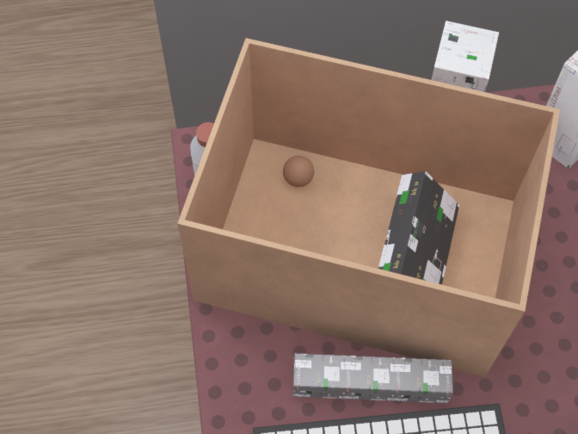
| viewer distance to the ball at 298,171 (m) | 1.3 |
| viewer distance to the spot at pixel 13,385 (m) | 2.0 |
| viewer distance to the spot at pixel 494,77 (m) | 1.9 |
| viewer distance to the spot at pixel 225,133 (m) | 1.1 |
| viewer distance to the spot at pixel 361,398 (m) | 1.2 |
| viewer distance to the spot at pixel 344,227 (m) | 1.3 |
| Distance (the spot at pixel 225,133, the spot at pixel 278,184) (m) | 0.2 |
